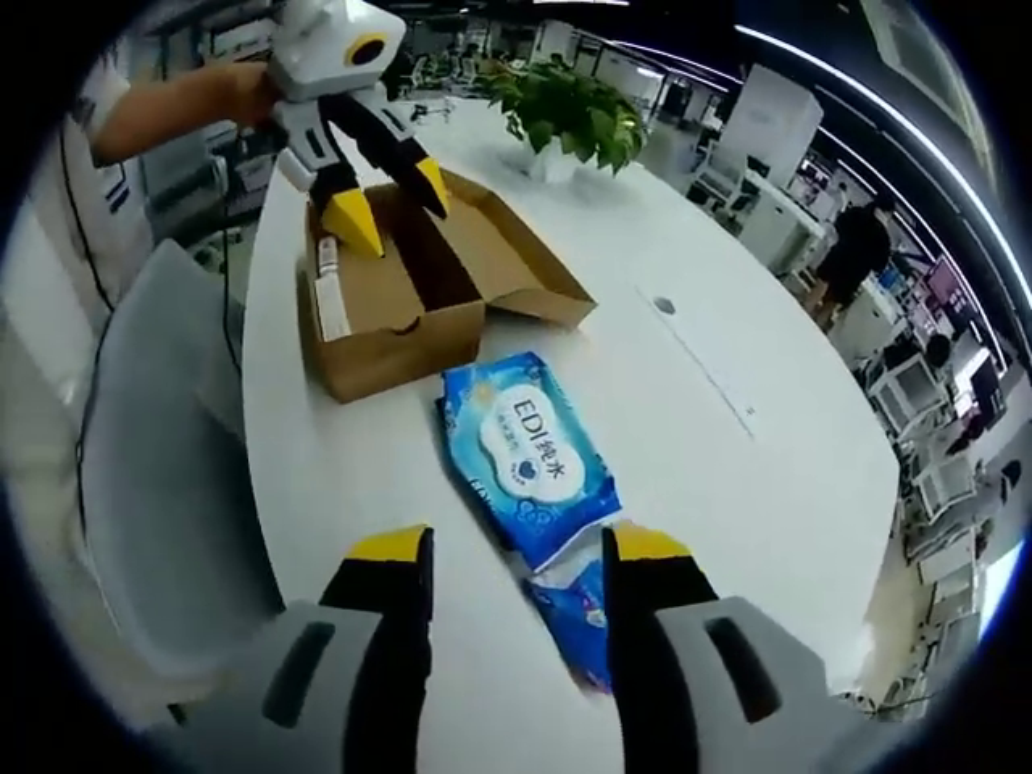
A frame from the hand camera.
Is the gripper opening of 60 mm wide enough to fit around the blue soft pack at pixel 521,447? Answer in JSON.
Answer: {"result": false}
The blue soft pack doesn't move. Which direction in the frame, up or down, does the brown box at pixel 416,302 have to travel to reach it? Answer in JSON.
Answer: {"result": "down"}
